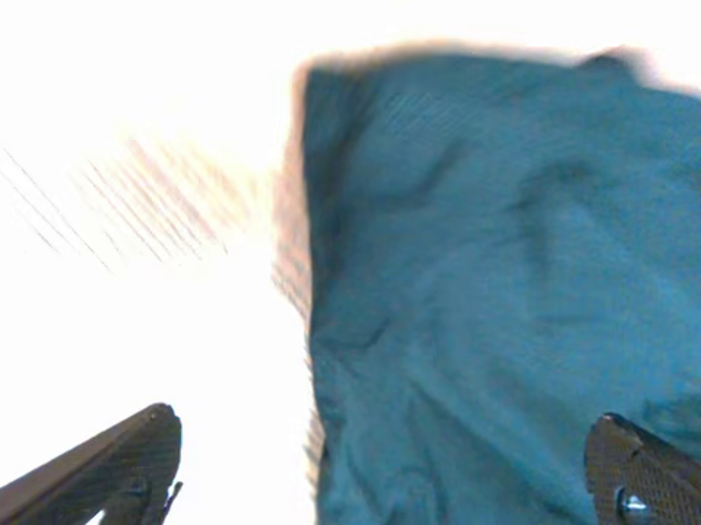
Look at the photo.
**Which of the surface at (297, 254) and the surface at (149, 499) is at the front, depth-wise?**
It looks like the surface at (149, 499) is nearer.

**Which of the surface at (116, 117) and the surface at (646, 448) is at the front, depth-wise?**
It looks like the surface at (646, 448) is nearer.

**How far away does the surface at (384, 134) sit from the point where this was shot, in inches?**
Estimated at 8.6 inches.

**Range to the surface at (459, 328), in inches?**
It's 9.1 inches away.

**dist the surface at (297, 254) to the surface at (625, 219), in inches?**
About 6.6 inches.

**Camera-to-surface at (625, 219) range, in inches?**
It's about 9.1 inches away.

